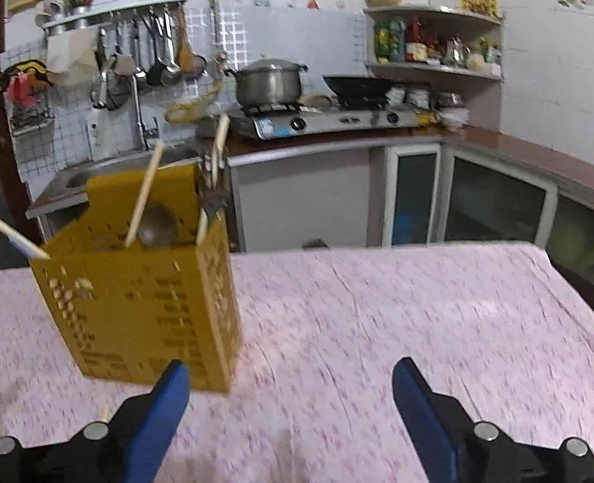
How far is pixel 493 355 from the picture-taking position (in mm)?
264

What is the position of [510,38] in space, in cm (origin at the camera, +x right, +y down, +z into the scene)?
(110.5, -108.4, 130.6)

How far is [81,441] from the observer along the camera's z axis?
0.060 metres

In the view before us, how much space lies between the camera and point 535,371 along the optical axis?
23.9 cm

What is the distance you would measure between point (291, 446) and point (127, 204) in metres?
0.231

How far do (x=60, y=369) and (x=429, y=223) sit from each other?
1.499m

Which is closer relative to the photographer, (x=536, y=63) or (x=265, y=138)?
(x=265, y=138)

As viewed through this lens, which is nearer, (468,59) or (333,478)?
(333,478)

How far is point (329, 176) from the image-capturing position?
1.223 m

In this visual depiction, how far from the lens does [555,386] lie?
21.9 cm

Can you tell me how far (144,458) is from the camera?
6.6 centimetres

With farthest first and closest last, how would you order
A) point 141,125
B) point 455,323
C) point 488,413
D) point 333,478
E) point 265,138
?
point 141,125 > point 265,138 > point 455,323 > point 488,413 > point 333,478

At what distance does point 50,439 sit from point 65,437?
0.055 ft

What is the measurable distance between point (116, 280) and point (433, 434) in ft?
0.698

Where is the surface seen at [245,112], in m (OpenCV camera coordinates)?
(-0.186, -0.477, 1.195)

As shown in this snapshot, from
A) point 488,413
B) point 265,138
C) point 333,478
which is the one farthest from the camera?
point 265,138

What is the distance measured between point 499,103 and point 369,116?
36.16 inches

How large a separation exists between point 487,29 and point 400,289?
5.917ft

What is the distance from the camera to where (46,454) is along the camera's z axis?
56mm

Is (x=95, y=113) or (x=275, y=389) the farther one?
(x=95, y=113)

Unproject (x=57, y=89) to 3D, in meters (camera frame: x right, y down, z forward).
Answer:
(-0.958, -0.641, 1.048)

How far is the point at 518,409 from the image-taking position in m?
0.208

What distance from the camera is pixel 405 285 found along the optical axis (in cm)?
37.4
